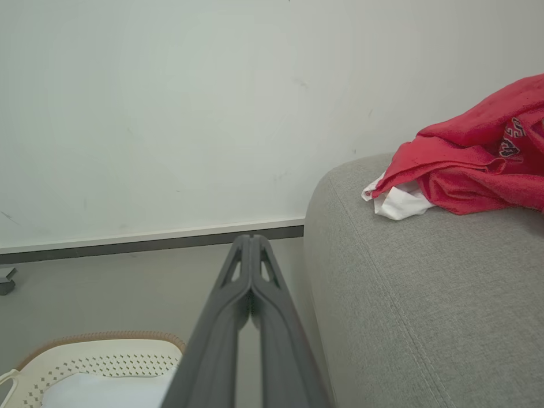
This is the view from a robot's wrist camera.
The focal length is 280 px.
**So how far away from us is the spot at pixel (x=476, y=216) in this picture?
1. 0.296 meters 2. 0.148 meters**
1

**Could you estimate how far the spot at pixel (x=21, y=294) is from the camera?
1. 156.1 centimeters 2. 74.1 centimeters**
2

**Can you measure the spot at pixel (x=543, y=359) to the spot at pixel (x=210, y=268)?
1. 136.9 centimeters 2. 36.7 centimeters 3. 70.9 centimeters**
3

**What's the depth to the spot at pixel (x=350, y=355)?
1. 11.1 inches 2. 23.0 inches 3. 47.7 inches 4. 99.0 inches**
1

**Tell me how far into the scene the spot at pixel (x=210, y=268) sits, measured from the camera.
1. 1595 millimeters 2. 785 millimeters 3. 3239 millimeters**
2

